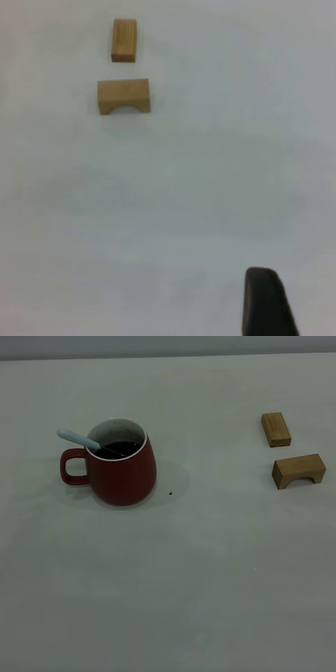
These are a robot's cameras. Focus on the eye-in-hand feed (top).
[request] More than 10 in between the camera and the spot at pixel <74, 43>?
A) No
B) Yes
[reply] B)
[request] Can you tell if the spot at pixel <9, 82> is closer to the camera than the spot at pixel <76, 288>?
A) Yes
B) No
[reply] B)
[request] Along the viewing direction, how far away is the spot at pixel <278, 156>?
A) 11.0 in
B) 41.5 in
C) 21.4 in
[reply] C)
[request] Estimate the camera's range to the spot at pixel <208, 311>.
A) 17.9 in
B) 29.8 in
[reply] A)
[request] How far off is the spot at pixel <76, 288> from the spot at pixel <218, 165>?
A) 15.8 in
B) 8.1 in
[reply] B)
